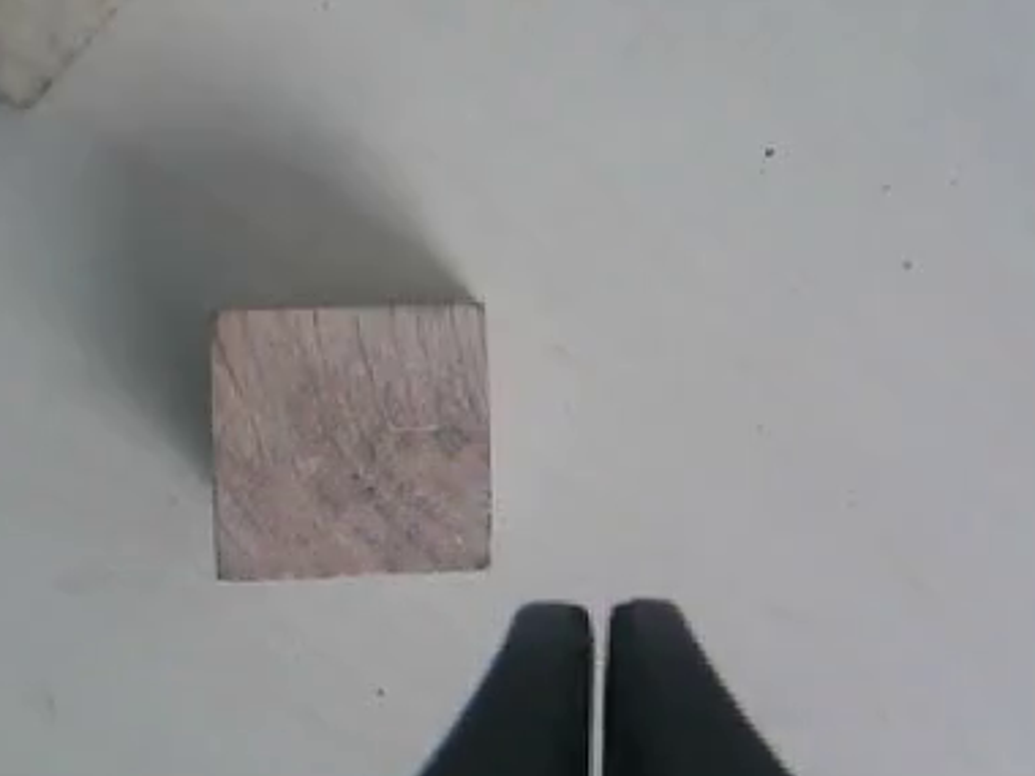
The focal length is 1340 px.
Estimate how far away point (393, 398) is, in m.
0.186
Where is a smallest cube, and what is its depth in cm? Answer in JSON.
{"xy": [355, 437], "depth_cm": 18.5}
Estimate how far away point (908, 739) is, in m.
0.242
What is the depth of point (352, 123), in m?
0.227
